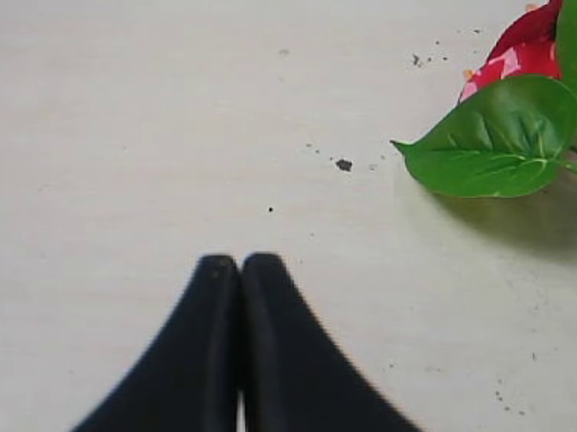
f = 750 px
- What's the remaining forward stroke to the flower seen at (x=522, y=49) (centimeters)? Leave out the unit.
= 27.0
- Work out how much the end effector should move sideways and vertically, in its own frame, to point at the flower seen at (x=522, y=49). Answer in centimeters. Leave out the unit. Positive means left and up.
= -14.7, -3.3
